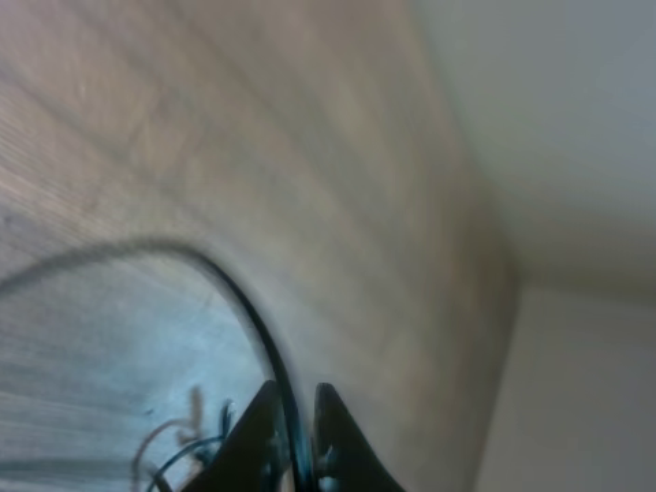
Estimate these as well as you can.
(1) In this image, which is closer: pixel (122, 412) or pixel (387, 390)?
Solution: pixel (122, 412)
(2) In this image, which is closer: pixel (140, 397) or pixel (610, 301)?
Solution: pixel (140, 397)
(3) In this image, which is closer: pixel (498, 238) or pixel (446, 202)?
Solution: pixel (446, 202)
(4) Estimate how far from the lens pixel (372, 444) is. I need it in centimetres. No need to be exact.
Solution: about 53 cm
